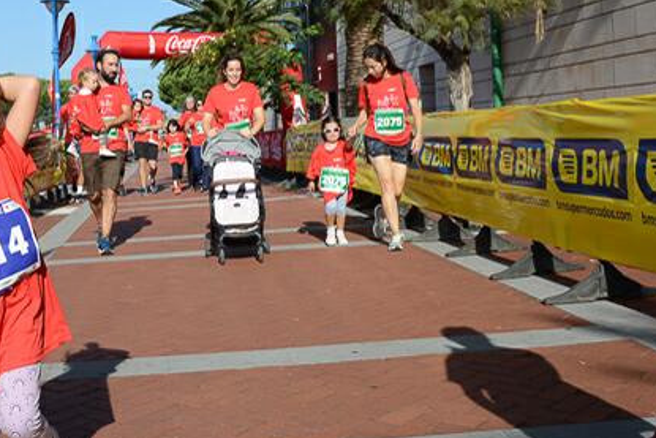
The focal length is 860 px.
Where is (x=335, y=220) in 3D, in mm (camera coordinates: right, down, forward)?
(75, 13, 9835)

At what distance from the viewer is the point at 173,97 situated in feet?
164

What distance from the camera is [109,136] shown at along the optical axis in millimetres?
9260

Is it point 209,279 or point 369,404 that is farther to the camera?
point 209,279

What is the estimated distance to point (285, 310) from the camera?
257 inches

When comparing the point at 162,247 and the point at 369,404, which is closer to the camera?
the point at 369,404

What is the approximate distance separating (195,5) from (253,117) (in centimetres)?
2818

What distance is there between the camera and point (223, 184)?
29.2 ft

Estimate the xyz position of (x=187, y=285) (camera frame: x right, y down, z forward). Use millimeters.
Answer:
(-1261, 596, 7677)

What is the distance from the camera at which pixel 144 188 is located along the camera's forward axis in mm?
20966

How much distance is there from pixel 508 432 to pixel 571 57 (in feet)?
57.1

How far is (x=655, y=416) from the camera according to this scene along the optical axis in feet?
13.4

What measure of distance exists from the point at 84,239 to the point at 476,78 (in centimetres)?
1643

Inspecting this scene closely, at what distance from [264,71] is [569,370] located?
18426 millimetres

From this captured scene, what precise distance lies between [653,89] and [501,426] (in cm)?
1440

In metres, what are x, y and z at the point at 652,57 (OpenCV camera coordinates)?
(6.04, -3.07, 17.07)

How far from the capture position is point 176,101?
4853cm

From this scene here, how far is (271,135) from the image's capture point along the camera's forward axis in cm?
2364

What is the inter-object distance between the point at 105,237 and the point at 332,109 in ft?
101

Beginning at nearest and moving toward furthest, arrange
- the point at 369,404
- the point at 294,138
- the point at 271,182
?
the point at 369,404, the point at 294,138, the point at 271,182

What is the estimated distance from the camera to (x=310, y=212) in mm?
13508

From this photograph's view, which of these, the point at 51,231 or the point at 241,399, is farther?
the point at 51,231

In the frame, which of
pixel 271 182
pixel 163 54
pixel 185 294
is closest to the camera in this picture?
pixel 185 294
